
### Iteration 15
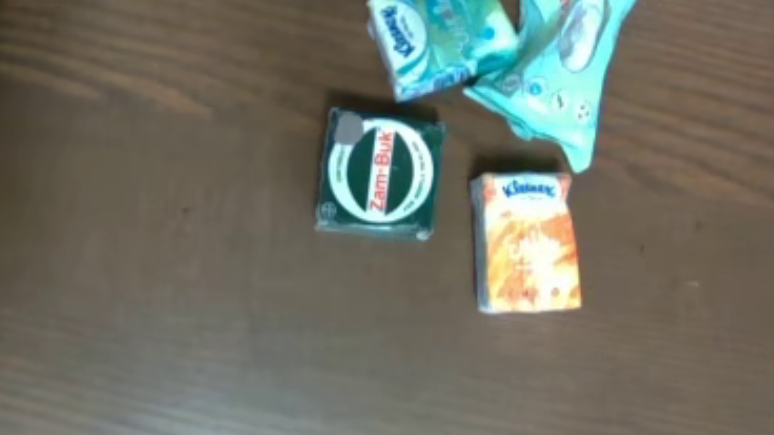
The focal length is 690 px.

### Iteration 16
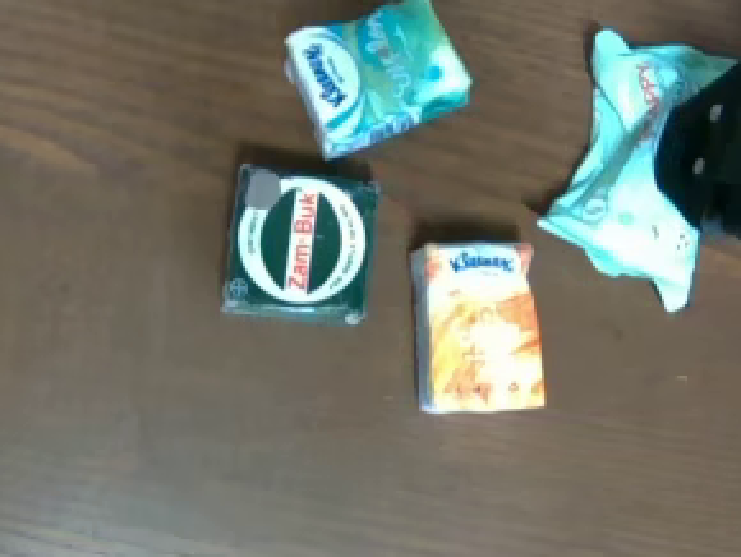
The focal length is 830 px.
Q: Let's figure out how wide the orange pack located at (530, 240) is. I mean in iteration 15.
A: 2.1 inches
